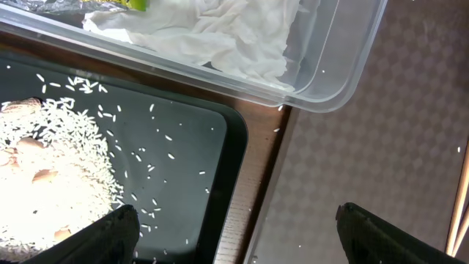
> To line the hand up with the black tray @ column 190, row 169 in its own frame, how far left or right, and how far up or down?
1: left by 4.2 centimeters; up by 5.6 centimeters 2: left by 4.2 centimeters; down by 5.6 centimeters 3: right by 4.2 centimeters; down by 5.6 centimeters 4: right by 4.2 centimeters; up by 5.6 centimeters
2: left by 4.2 centimeters; down by 5.6 centimeters
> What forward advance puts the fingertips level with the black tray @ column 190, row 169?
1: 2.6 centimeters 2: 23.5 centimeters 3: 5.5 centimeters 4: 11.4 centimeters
4: 11.4 centimeters
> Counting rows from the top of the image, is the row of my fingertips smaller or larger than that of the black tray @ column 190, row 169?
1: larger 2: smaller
1: larger
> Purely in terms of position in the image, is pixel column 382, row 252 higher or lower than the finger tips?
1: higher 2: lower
2: lower
